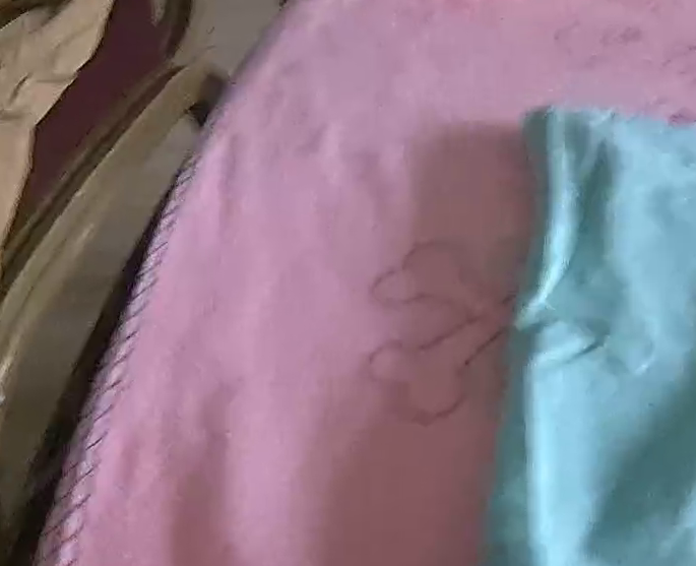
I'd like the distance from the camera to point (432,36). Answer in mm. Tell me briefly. The camera is 395 millimeters from point (432,36).
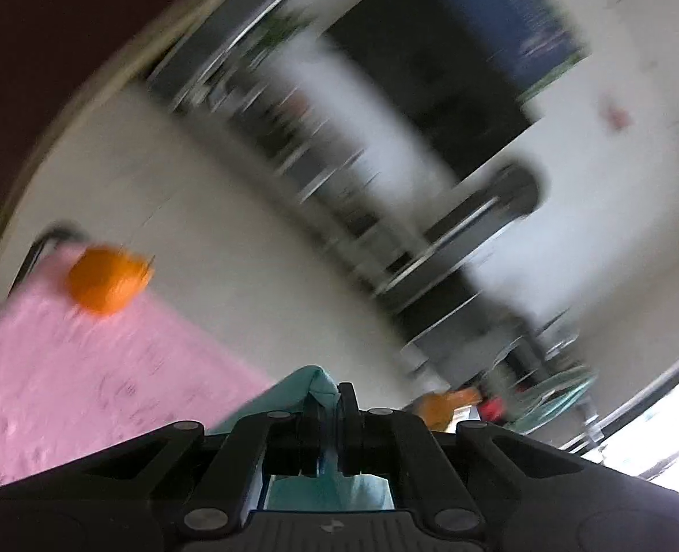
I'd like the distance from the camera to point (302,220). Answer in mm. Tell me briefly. The camera is 2541 millimeters from point (302,220).
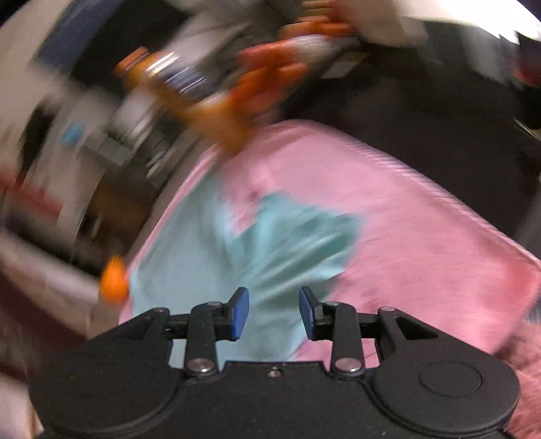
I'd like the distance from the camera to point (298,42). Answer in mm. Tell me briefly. The camera is 322 millimeters from point (298,42).
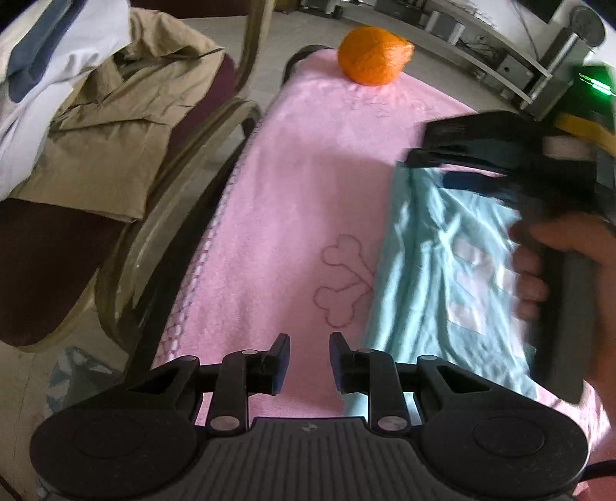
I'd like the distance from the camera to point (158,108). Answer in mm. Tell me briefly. The camera is 164 millimeters from point (158,108).
